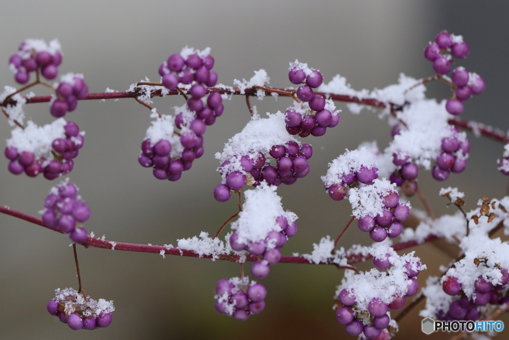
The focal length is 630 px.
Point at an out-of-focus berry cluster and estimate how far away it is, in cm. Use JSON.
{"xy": [459, 74], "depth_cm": 15.4}
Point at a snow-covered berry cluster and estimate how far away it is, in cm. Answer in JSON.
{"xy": [185, 117], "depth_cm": 12.3}
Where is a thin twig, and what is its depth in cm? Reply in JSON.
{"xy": [78, 272], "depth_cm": 13.8}
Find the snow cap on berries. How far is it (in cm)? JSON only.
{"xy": [260, 214], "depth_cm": 12.4}
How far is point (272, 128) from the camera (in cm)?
13.5
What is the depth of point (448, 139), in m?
0.155
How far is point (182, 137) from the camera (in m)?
0.121
